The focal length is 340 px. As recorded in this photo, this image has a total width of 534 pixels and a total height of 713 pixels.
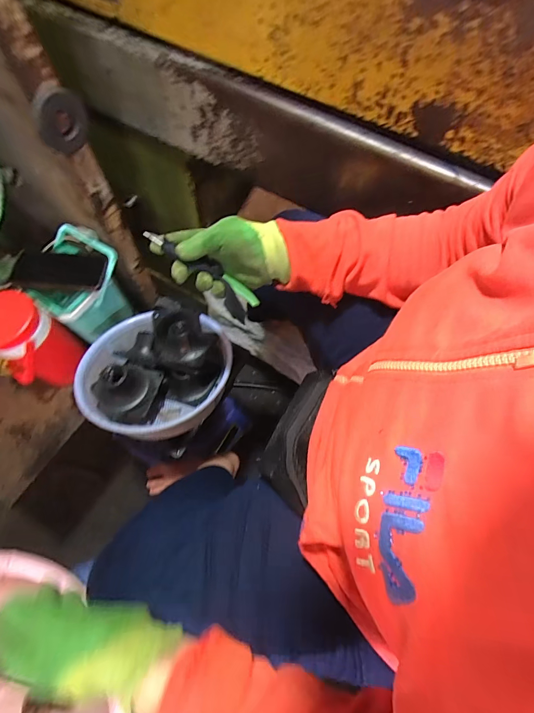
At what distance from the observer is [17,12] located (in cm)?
34.6

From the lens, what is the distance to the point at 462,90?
1.170 ft

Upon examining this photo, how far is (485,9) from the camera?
0.305 m

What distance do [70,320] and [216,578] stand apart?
504 mm

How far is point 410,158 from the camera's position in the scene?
42.5 centimetres

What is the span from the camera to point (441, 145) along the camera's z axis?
40.4cm

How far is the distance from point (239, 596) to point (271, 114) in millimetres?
610

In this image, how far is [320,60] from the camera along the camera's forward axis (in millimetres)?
407

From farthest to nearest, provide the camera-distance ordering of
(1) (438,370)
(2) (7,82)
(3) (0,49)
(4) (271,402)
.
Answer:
(4) (271,402) → (2) (7,82) → (3) (0,49) → (1) (438,370)

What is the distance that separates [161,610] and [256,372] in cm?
86.6

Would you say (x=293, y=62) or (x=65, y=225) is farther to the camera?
(x=65, y=225)

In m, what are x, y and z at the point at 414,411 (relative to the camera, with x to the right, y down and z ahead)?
(0.085, 0.032, 0.195)

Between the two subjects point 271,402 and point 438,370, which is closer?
point 438,370

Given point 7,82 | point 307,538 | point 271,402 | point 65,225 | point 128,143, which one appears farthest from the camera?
point 271,402

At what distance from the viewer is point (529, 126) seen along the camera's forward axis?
35.0 cm

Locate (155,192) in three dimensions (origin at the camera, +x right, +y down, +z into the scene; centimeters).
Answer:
(-28.1, -41.6, 85.0)

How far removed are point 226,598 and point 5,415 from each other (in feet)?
1.999

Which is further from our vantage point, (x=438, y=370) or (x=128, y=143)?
(x=128, y=143)

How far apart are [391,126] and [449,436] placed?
417 millimetres

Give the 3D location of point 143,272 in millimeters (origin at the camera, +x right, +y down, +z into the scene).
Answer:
(-269, -182, 733)

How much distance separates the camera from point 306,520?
0.309 m

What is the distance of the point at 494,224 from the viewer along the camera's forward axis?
0.904 feet

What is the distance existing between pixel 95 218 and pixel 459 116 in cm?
55.2
